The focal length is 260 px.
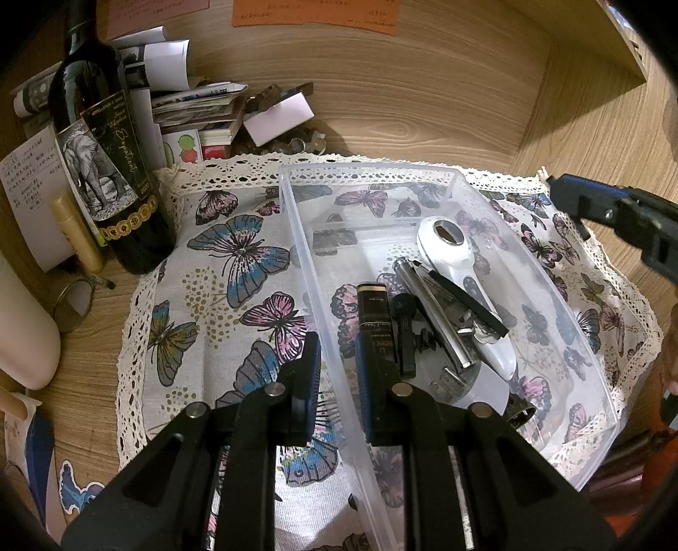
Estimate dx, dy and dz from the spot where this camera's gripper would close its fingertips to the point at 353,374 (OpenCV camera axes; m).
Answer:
(0.010, 0.030, 0.027)

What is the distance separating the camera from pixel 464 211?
211 mm

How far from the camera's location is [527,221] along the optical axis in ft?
1.02

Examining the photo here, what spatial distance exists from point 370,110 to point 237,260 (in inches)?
10.95

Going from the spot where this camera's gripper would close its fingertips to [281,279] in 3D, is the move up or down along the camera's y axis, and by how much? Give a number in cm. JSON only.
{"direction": "up", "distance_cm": 3.0}

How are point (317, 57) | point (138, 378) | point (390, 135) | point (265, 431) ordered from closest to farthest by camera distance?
1. point (265, 431)
2. point (138, 378)
3. point (317, 57)
4. point (390, 135)

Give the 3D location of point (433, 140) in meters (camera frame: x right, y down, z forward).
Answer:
(0.156, -0.218, 0.367)

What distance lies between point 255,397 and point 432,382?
123 mm

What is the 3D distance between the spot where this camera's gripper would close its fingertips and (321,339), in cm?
3.2

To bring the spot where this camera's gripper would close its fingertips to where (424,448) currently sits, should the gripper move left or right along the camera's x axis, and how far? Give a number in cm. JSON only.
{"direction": "right", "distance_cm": 2.1}

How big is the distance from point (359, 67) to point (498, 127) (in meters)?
0.28

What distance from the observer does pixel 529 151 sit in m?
0.36

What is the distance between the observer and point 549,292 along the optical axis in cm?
13.7

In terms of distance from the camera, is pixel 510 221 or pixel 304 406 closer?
pixel 304 406

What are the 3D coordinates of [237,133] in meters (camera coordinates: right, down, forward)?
(-0.110, -0.151, 0.237)

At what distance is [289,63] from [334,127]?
11.6cm

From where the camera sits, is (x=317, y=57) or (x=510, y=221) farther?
(x=510, y=221)

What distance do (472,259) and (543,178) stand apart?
334 millimetres

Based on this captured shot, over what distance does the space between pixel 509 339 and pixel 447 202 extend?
5.43 inches

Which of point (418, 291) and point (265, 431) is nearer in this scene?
point (265, 431)

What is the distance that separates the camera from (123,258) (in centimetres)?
17.7

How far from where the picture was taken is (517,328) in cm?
18.9

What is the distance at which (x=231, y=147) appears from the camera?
0.23 metres

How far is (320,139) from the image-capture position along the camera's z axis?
279 mm

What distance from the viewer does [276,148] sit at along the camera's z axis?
0.821 ft

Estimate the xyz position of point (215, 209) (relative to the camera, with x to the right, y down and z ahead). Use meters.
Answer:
(-0.122, -0.064, 0.234)

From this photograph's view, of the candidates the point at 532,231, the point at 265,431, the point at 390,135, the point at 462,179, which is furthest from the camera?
the point at 390,135
